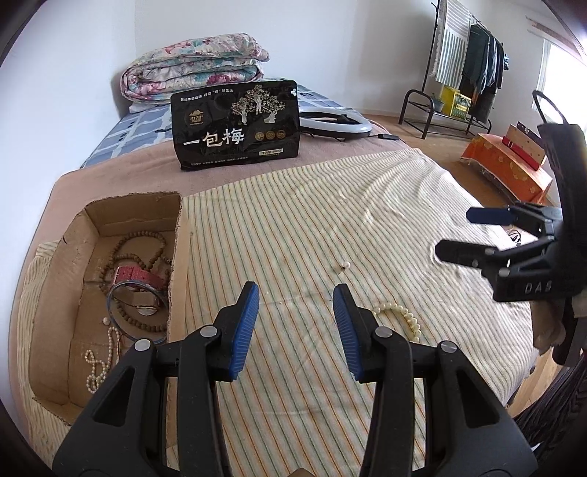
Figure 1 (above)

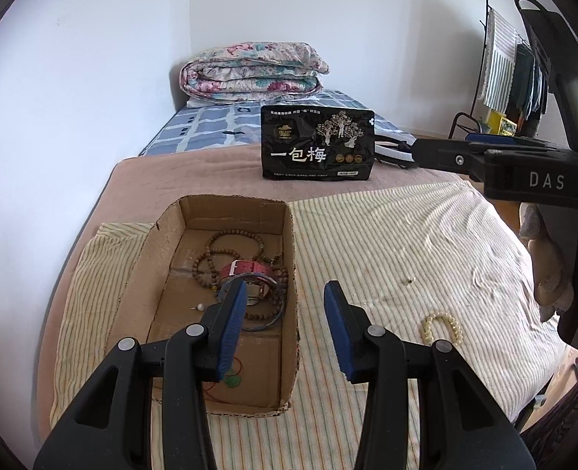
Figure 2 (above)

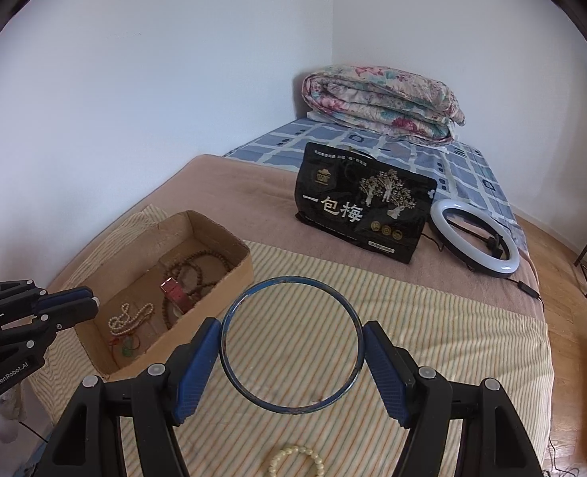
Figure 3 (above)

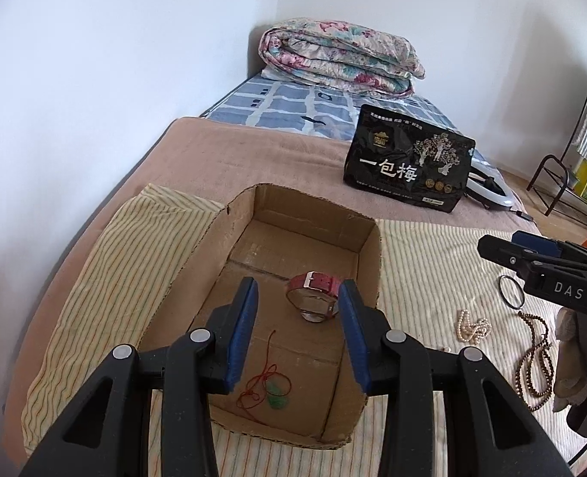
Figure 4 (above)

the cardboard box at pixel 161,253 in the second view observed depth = 0.275 m
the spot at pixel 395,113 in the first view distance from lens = 1.869 m
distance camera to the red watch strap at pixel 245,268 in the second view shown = 0.236 m
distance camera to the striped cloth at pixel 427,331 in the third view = 0.291 m
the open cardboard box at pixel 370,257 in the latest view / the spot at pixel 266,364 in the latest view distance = 0.163 m
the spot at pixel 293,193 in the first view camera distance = 0.342 m
